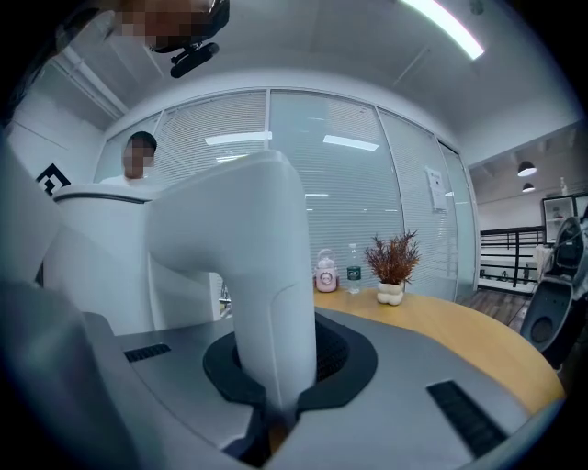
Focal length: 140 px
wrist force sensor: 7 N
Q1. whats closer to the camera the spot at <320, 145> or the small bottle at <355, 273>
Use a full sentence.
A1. In the comparison between the spot at <320, 145> and the small bottle at <355, 273>, the closer to the camera is the small bottle at <355, 273>.

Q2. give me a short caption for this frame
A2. Fisheye view of a robot in an office

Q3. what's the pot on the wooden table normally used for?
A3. It's used to hold a plant or a dried arrangement for decoration.

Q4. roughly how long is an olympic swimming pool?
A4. 50 metres

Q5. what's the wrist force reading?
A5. 7 N

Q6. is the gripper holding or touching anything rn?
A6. I can't see any gripper holding an object in this view.

